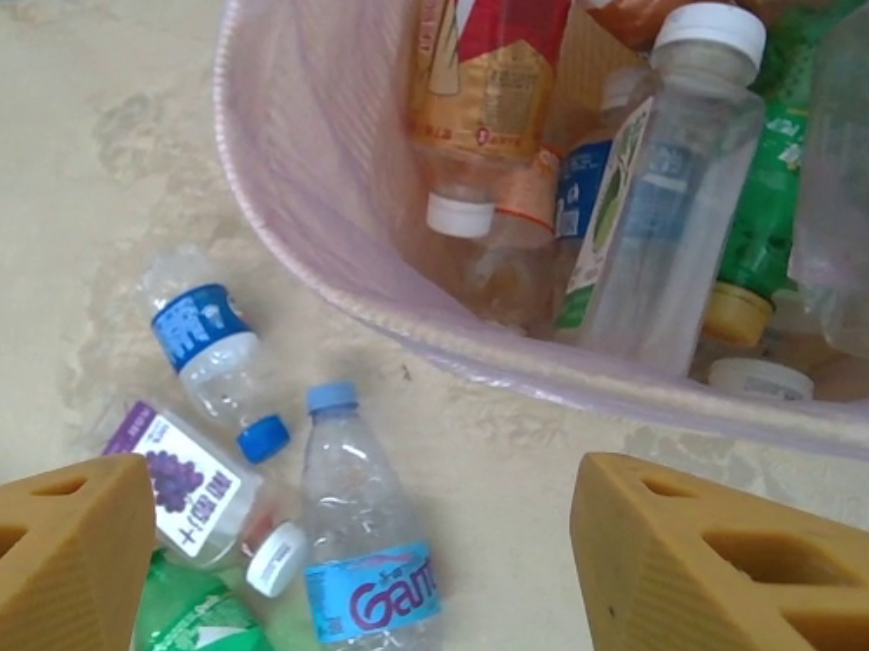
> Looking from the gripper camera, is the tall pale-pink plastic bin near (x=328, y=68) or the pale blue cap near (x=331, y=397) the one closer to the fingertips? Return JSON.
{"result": "tall pale-pink plastic bin"}
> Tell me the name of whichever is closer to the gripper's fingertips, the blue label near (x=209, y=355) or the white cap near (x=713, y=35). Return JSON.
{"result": "white cap"}
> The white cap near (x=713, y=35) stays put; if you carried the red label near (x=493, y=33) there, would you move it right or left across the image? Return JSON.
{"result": "right"}
